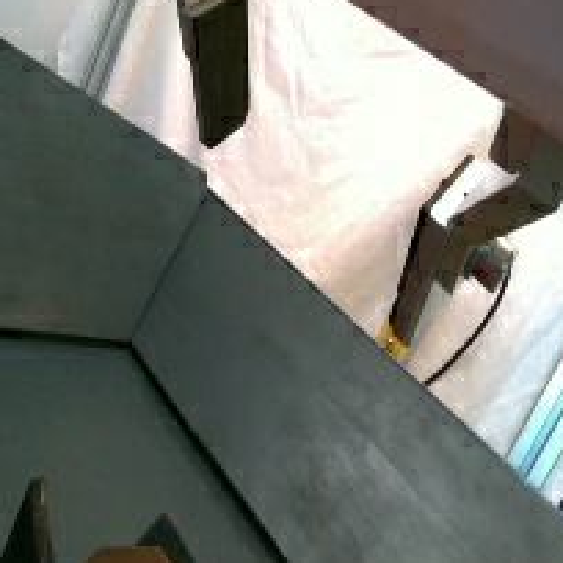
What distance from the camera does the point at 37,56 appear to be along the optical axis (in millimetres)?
887

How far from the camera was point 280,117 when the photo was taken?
28.89 inches

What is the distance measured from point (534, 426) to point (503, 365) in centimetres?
6.6

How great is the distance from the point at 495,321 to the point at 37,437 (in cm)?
48.7

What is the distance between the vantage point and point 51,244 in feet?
1.36

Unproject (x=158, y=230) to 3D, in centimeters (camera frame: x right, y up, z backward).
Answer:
(-15.3, 4.8, -54.0)

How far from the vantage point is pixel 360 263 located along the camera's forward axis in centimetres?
62.2

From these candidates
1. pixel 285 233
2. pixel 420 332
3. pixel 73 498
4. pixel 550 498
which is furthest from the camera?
pixel 285 233

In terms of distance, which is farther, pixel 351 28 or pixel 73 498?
pixel 351 28

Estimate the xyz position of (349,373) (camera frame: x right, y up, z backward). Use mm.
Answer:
(72, -74, -462)

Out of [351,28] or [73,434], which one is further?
[351,28]

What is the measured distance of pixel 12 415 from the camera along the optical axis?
0.31 metres

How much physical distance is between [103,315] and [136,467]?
0.501ft

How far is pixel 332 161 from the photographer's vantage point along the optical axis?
67.3 centimetres

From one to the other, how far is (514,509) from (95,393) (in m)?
0.39

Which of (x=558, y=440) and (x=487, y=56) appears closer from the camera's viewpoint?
(x=487, y=56)

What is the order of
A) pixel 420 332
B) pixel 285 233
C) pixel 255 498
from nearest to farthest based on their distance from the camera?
pixel 255 498
pixel 420 332
pixel 285 233

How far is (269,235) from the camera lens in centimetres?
70.1

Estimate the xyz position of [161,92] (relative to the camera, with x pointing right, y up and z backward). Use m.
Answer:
(-0.239, 0.282, -0.862)

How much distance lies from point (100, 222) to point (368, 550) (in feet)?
1.19

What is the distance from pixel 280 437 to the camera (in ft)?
1.38

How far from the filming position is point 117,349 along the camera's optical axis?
473mm

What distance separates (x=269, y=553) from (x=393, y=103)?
498mm
